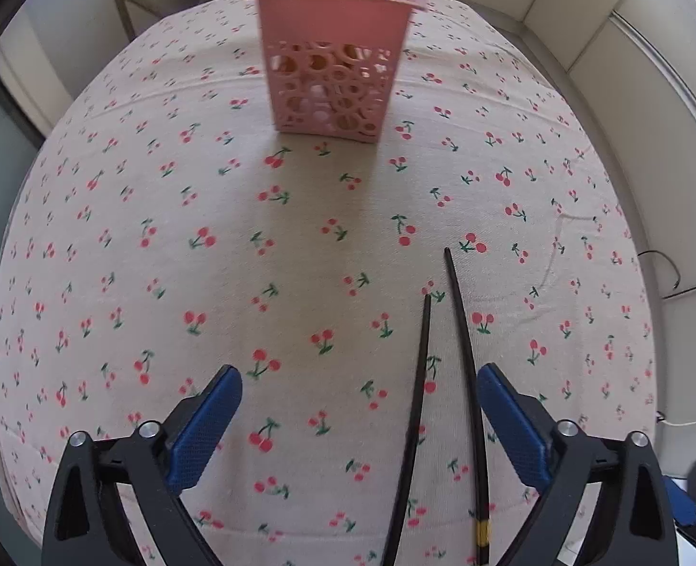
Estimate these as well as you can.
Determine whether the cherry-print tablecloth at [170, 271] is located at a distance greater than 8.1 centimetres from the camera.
yes
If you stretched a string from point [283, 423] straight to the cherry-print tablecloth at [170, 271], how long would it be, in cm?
The segment joining point [283, 423] and the cherry-print tablecloth at [170, 271] has a length of 10.0 centimetres.
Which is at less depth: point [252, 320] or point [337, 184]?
Of point [252, 320] and point [337, 184], the one in front from the camera's view is point [252, 320].
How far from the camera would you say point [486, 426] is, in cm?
The range from the camera to point [486, 426] is 13.3 centimetres.
